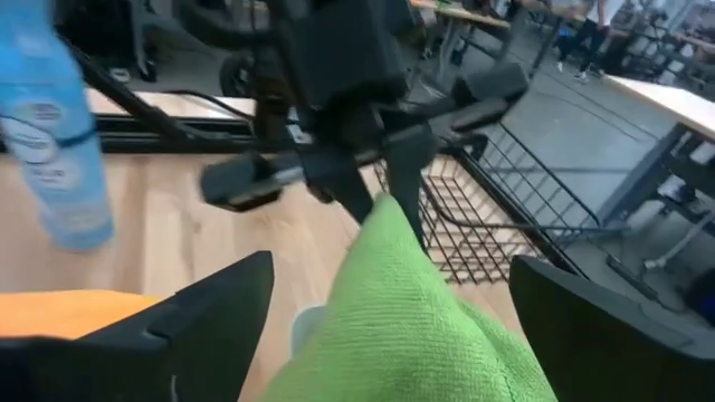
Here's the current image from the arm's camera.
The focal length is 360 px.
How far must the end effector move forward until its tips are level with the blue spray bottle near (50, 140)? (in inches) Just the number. 7.2
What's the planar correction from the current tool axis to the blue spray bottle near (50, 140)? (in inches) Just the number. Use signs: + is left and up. [9.9, 0.1]
